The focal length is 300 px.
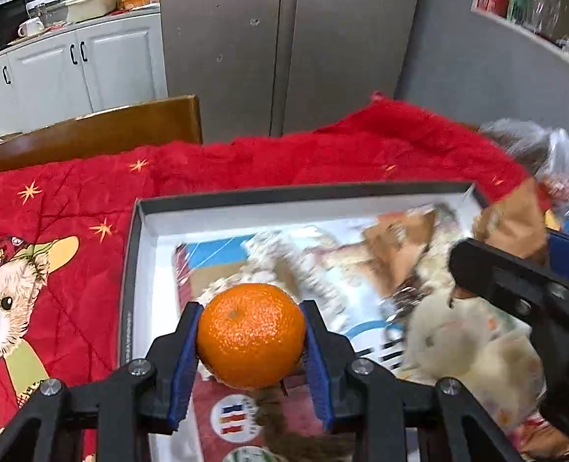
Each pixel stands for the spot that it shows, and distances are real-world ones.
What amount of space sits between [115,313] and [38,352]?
0.07 meters

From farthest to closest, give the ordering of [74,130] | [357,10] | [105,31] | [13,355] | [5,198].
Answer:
[105,31] → [357,10] → [74,130] → [5,198] → [13,355]

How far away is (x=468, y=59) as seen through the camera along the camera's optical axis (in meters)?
0.73

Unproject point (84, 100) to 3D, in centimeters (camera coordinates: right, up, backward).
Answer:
(-99.7, 67.5, -119.4)

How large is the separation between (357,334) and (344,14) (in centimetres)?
103.9

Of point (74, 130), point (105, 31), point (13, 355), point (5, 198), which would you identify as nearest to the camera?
point (13, 355)

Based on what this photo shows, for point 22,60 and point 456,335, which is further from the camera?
point 22,60

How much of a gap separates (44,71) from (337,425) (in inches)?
67.53

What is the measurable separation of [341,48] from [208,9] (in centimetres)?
47.5

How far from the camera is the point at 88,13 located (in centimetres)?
92.9

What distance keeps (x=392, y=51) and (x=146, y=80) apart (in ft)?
3.65

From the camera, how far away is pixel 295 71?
0.98 metres

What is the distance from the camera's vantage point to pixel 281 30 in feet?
2.81

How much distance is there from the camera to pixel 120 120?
34.7 centimetres

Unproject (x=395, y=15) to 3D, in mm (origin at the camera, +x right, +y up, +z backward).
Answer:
(427, 769, -841)

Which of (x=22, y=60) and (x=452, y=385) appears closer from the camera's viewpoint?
(x=452, y=385)

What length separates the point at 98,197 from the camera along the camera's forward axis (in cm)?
24.1

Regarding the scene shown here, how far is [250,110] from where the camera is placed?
1077 mm

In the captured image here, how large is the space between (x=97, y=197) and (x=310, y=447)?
0.859 ft

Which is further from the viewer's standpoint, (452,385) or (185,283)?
(185,283)

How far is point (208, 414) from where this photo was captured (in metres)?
0.14

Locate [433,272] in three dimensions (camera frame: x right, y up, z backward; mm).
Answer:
(104, -28, -193)

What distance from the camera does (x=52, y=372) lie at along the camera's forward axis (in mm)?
136
